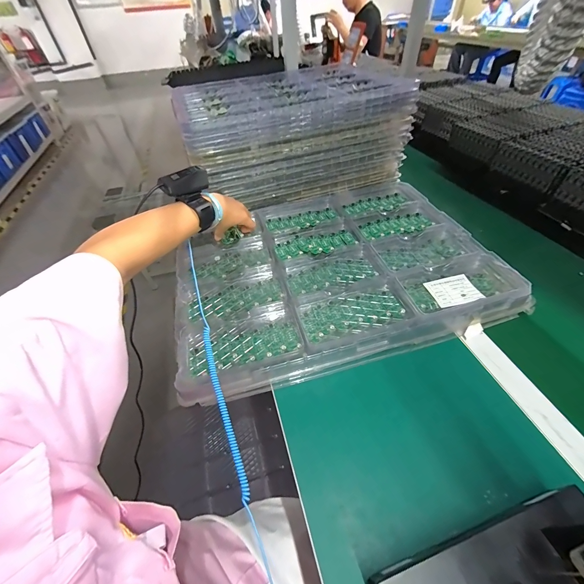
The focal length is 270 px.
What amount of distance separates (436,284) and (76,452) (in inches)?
20.03

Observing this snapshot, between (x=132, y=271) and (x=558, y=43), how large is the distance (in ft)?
3.296

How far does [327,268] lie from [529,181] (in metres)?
0.583

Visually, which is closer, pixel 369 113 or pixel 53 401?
pixel 53 401

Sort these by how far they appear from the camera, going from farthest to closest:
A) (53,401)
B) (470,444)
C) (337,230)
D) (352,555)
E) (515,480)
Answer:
(337,230) → (470,444) → (515,480) → (352,555) → (53,401)

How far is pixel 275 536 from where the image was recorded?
43.5 cm

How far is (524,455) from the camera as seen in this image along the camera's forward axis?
0.311m

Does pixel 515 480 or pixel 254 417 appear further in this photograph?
pixel 254 417

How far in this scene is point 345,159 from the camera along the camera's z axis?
0.693 metres

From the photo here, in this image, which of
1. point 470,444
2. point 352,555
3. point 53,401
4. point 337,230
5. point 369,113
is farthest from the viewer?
point 369,113

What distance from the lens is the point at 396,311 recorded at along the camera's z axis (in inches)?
17.28

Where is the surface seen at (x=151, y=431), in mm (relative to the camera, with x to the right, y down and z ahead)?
(-495, 490, 966)

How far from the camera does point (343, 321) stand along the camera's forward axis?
1.422ft

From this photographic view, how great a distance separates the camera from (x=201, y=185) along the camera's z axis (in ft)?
1.402

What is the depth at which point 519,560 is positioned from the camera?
224 millimetres

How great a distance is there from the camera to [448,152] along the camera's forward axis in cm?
89.8

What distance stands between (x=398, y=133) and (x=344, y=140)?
0.161m

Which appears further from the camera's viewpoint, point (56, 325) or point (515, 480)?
point (515, 480)

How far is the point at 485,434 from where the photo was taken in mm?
342

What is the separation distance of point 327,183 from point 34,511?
740 millimetres

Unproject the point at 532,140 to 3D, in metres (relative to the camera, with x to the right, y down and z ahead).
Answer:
(0.599, -0.379, 0.685)

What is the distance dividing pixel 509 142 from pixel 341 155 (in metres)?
0.419

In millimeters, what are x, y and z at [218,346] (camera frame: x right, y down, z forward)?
(-112, 83, 417)
